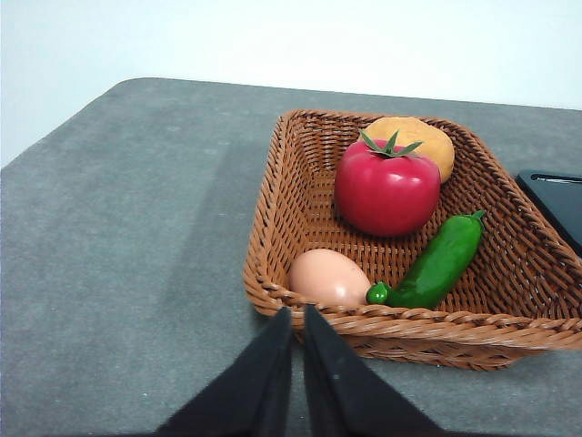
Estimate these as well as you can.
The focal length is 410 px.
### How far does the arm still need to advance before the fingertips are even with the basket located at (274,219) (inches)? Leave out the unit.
5.6

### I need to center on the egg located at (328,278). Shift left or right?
right

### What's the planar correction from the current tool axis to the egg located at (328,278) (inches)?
0.7 right, then 1.8 down

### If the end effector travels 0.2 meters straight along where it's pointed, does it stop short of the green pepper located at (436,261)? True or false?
false

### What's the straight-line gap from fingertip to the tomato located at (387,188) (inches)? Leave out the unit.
7.4

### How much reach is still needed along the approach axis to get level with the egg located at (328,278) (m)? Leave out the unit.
0.108

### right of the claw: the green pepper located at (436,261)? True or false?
true

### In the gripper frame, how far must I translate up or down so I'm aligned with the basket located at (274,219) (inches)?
0.9 down

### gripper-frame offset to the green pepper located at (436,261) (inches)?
3.6 right, then 2.0 down, then 5.6 forward

